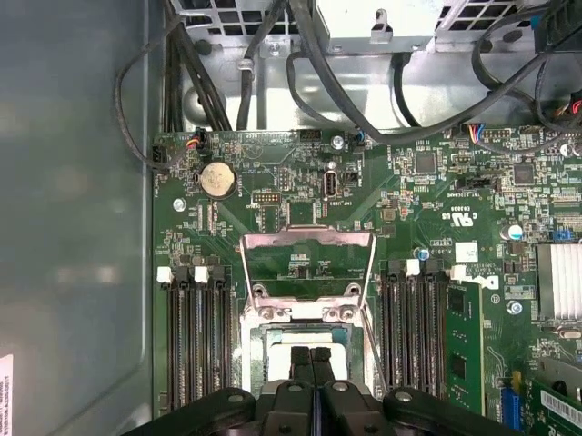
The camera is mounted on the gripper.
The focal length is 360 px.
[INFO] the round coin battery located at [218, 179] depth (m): 0.209
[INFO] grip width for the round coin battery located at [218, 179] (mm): 22
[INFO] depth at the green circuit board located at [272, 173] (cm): 21.5
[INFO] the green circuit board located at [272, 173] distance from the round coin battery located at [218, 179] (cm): 3.2
